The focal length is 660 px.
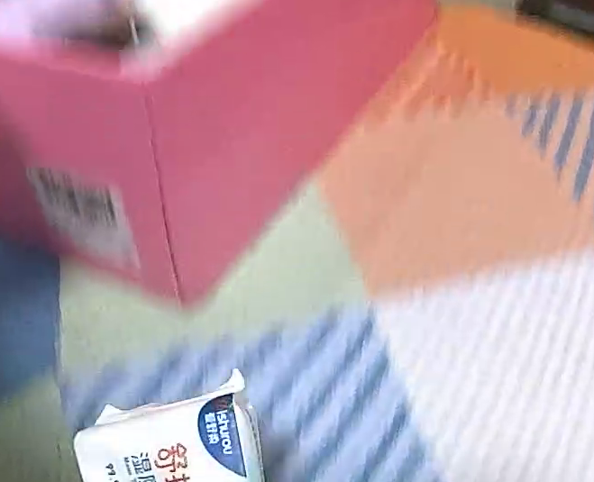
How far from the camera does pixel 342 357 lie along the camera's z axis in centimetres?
25.4

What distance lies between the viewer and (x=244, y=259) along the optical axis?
29.2 cm

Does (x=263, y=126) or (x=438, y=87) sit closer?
(x=263, y=126)

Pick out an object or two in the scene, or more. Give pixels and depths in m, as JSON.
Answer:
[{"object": "pink box", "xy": [156, 93], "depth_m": 0.206}, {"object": "patchwork blanket", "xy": [507, 336], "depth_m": 0.262}]

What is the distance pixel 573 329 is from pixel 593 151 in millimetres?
135

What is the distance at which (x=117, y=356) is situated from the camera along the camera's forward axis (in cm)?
25.4

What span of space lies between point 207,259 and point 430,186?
122 mm

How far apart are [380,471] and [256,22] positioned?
16.4 centimetres

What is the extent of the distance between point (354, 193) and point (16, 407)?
18.2cm

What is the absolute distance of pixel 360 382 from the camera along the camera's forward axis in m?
0.246

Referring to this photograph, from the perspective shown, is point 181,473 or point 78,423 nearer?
point 181,473

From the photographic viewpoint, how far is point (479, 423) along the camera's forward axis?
233 millimetres

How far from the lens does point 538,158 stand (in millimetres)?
347

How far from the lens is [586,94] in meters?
0.397

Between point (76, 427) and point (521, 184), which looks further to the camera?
point (521, 184)

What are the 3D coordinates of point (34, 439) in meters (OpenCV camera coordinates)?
(-0.095, 0.071, 0.225)

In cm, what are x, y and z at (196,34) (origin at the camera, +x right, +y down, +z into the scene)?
(-3.0, -6.8, 21.1)

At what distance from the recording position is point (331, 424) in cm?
23.2
